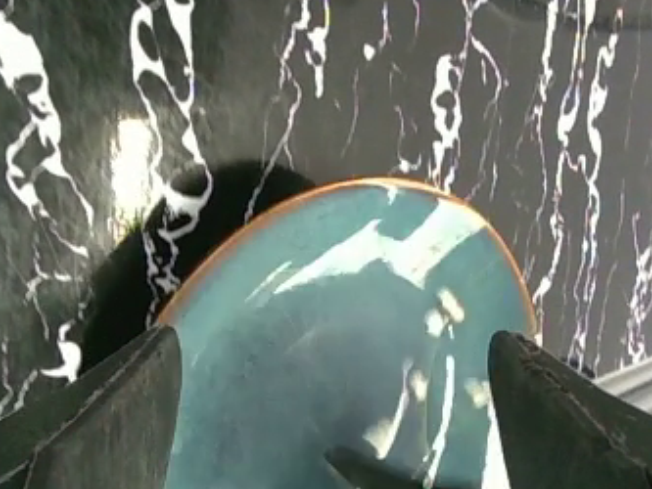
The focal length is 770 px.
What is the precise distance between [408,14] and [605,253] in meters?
0.278

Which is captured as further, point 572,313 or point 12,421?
point 572,313

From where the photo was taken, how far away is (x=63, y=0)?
0.228 metres

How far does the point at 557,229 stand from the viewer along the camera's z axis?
481 millimetres

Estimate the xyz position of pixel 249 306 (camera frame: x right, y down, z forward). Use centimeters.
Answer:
(-2.7, 2.2, 27.2)

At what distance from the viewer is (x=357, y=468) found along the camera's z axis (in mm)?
314

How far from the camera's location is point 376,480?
308 millimetres

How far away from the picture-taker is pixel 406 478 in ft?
0.981

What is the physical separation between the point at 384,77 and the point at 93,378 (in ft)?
0.830

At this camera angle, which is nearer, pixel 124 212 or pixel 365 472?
pixel 124 212

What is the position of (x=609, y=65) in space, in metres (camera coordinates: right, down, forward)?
(0.188, -0.119, 0.498)

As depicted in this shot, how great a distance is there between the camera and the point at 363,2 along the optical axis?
320 millimetres

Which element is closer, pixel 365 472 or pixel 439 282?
pixel 365 472

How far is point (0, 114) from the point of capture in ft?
0.723

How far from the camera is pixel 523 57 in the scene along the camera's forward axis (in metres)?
0.419

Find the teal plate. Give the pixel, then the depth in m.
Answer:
[327, 288], 0.301 m

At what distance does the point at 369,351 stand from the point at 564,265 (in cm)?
21.6

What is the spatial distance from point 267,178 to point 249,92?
0.034m
